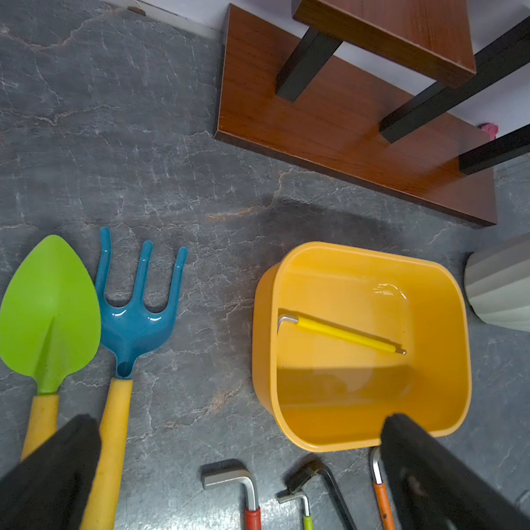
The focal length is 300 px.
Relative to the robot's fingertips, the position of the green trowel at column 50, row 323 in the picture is higher.
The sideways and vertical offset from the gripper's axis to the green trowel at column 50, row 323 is 0.145 metres to the left and 0.058 metres down.
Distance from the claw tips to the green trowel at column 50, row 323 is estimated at 0.200 metres.
